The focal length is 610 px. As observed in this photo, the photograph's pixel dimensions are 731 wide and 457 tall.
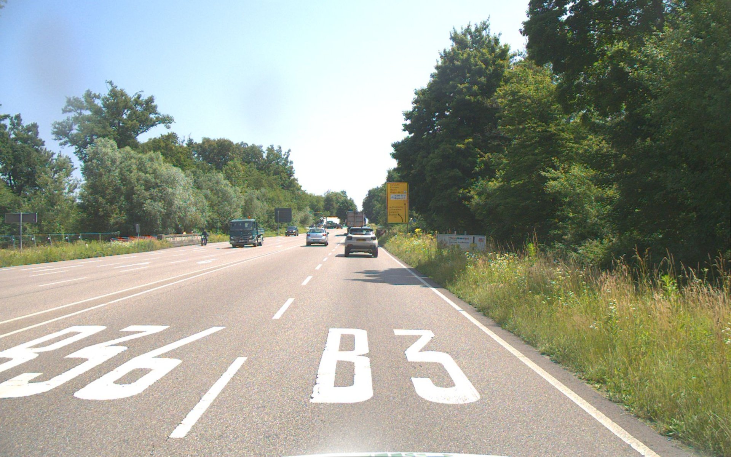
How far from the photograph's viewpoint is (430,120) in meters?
60.0

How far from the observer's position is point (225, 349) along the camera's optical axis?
25.2 ft

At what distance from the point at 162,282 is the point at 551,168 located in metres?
23.1

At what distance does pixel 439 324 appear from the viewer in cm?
994

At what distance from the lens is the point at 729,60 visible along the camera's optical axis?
12.6m

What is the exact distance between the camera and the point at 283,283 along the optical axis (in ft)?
53.6

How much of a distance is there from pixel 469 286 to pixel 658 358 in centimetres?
765

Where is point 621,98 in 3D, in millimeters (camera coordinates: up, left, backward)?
(4095, -8470, -20825)

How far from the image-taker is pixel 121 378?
621 centimetres

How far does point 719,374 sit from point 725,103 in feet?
34.8

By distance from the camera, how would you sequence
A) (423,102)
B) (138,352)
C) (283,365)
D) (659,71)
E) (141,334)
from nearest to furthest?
(283,365), (138,352), (141,334), (659,71), (423,102)

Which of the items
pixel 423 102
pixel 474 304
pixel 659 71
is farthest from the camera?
pixel 423 102

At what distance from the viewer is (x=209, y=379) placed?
6145 mm

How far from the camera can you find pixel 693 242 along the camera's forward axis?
1998cm

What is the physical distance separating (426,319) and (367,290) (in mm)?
4778

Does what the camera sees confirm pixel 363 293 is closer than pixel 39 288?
Yes

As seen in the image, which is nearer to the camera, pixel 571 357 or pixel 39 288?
pixel 571 357

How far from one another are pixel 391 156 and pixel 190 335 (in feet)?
173

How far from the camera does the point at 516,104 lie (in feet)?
116

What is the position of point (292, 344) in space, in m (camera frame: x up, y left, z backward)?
(-1.49, 1.03, -8.06)

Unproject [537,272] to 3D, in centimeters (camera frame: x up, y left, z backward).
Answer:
(-89, -328, -1211)

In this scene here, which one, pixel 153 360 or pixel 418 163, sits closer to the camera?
pixel 153 360

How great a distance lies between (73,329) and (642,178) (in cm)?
1945
